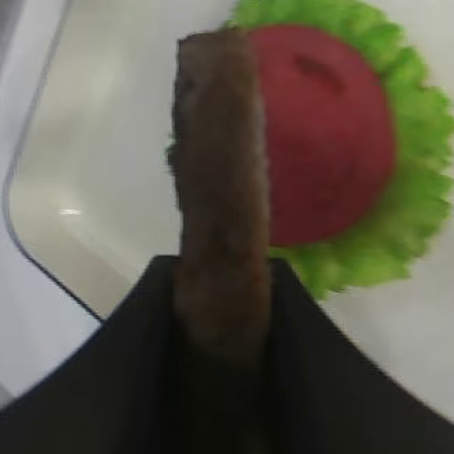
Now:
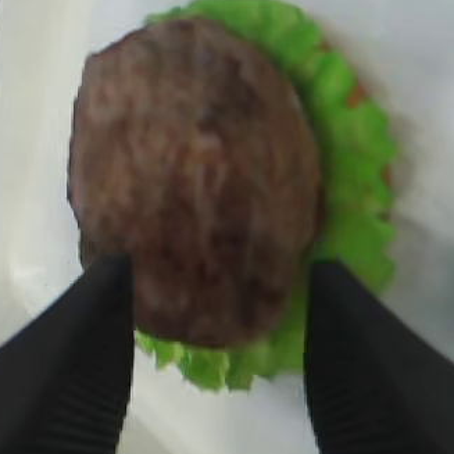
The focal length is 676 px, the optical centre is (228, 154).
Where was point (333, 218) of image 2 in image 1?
[397, 170]
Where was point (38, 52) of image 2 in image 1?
[108, 9]
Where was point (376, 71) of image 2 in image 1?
[429, 63]
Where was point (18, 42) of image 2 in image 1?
out of view
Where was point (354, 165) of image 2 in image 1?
[419, 133]
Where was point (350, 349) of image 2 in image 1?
on the gripper
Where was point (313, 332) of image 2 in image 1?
on the gripper
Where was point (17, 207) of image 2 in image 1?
[67, 143]
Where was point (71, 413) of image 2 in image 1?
on the gripper
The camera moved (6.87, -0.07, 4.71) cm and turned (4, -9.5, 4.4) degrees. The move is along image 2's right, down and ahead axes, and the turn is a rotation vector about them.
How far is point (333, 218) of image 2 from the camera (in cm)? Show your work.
In image 1: (397, 170)
Lens distortion: small
With the camera's turn undone = (397, 170) rotated by (-4, 9.5, -4.4) degrees = (526, 201)
Disparity in x = 526 - 333 = 193 px
Pixels from centre = 526 - 228 = 298 px
Depth = (focal length × move right - pixels from centre × move ahead) / disparity = (676 × 6.87 - 298 × 4.71) / 193 = (4644.12 - 1403.58) / 193 = 3240.54 / 193 = 16.8 cm
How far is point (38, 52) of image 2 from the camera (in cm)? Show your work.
In image 1: (108, 9)
Lens distortion: small
With the camera's turn undone = (108, 9) rotated by (-4, 9.5, -4.4) degrees = (213, 65)
Disparity in x = 213 - 38 = 175 px
Pixels from centre = 213 - 228 = -15 px
Depth = (focal length × move right - pixels from centre × move ahead) / disparity = (676 × 6.87 - (-15) × 4.71) / 175 = (4644.12 - (-70.65)) / 175 = 4714.77 / 175 = 26.9 cm
